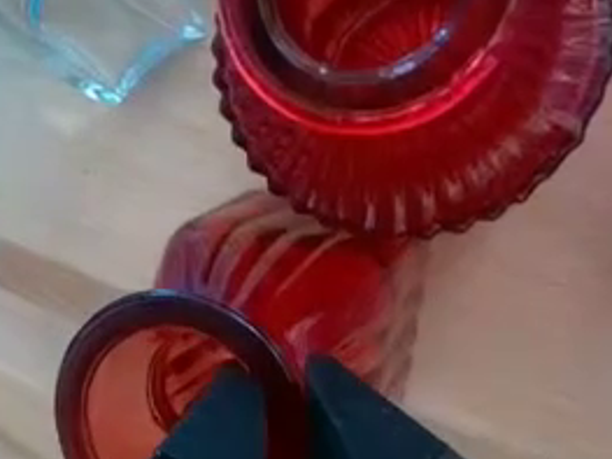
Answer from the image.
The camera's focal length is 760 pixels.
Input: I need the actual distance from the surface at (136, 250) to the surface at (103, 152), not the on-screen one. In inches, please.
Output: About 1.2 inches apart.
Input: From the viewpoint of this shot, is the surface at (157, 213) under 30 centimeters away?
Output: Yes
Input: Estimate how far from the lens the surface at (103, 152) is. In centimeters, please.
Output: 21.7 centimeters from the camera.
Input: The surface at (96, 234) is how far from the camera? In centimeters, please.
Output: The camera is 22.0 centimeters from the surface at (96, 234).
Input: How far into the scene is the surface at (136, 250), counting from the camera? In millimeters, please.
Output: 218 millimeters.
